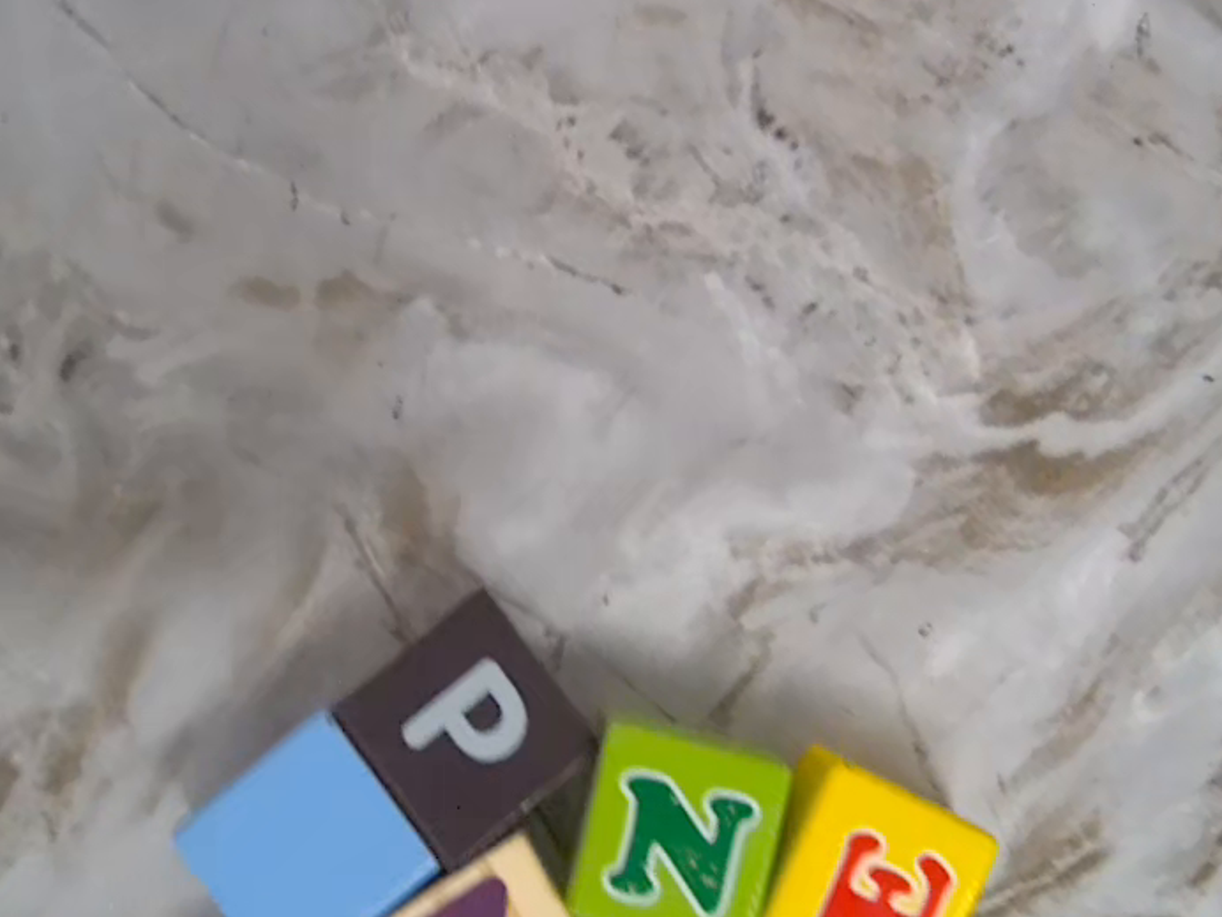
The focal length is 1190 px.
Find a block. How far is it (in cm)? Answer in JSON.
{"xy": [302, 848], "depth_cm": 18.1}
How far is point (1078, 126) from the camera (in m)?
0.20
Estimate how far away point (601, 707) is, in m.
0.20
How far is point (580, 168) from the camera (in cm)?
19.6
